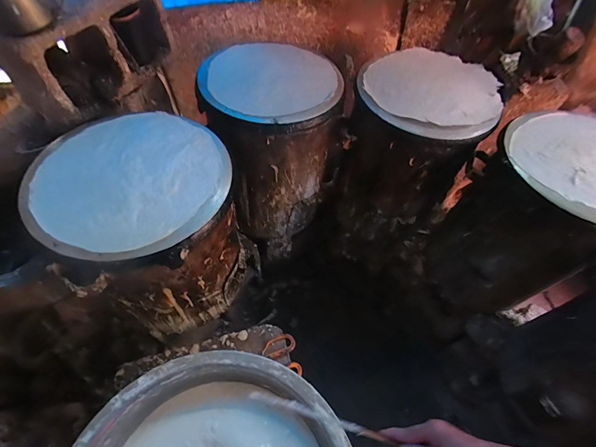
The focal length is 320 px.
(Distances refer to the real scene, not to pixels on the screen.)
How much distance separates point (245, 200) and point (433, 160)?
561 mm

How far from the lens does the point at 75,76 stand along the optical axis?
2.553ft

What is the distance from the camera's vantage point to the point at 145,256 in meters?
0.54

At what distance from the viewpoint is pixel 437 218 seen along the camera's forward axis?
1384mm

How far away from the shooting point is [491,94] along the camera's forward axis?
87.4 centimetres

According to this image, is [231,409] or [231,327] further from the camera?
[231,327]

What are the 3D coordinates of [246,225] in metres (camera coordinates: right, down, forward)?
(-0.181, 0.010, 1.119)

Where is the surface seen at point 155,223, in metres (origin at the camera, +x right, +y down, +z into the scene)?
(-0.250, 0.002, 0.560)

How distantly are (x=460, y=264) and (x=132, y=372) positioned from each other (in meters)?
0.98

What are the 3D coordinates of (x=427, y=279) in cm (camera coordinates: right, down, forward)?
(47.3, 21.0, 115.6)

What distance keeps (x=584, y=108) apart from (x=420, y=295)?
32.11 inches

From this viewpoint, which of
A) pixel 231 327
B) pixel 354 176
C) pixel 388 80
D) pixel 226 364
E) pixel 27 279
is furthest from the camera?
pixel 231 327

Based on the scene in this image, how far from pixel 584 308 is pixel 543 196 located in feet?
0.99

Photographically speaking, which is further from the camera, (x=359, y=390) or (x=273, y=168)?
(x=359, y=390)

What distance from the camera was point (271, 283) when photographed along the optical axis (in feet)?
4.69

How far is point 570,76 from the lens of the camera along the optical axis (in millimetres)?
1074

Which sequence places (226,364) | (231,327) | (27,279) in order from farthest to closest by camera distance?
(231,327) → (27,279) → (226,364)

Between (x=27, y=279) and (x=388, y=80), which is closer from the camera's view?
(x=27, y=279)

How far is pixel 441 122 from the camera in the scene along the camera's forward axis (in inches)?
31.92

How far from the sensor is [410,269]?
1187 mm

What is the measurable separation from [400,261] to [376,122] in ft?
1.90

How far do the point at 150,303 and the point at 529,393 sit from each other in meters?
0.97

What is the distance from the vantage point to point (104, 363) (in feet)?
3.09
